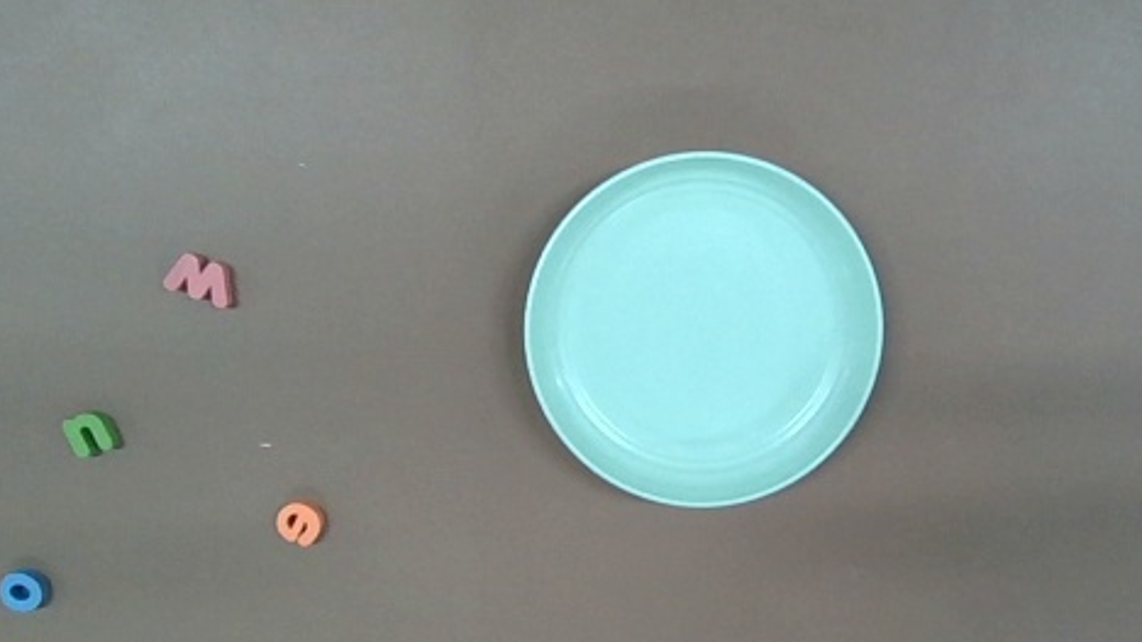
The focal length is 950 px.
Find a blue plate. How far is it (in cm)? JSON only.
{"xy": [703, 296], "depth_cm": 53.8}
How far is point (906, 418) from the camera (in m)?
0.563
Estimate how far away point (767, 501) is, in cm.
57.2
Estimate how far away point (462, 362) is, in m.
0.547
